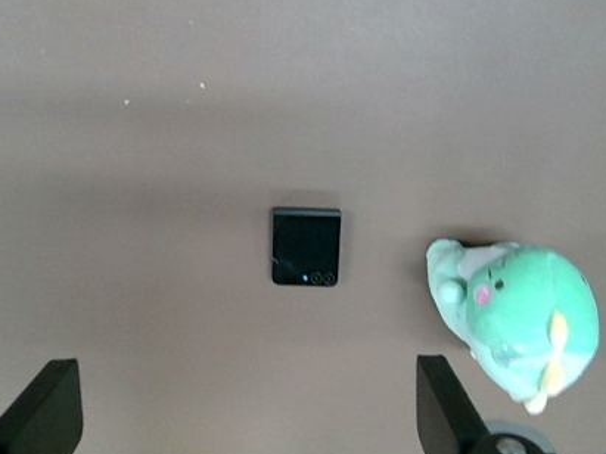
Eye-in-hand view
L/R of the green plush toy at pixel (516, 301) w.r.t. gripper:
Right
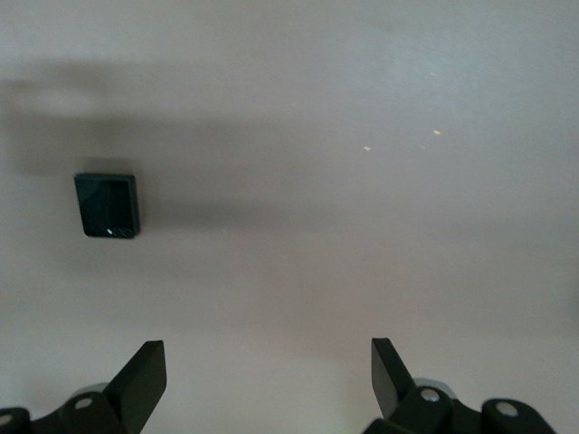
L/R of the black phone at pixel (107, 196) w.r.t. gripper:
Left
